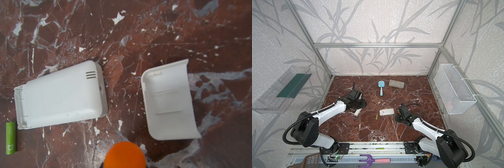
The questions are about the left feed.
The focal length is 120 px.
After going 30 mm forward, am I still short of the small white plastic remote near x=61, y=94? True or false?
True
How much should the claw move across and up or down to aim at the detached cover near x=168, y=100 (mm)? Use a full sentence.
Lining the jaws up with the detached cover near x=168, y=100 requires a translation of 41 mm to the right and 43 mm up.
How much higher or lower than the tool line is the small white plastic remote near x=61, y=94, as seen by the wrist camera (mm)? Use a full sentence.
In the tool frame, the up-or-down offset from the tool line to the small white plastic remote near x=61, y=94 is 40 mm up.
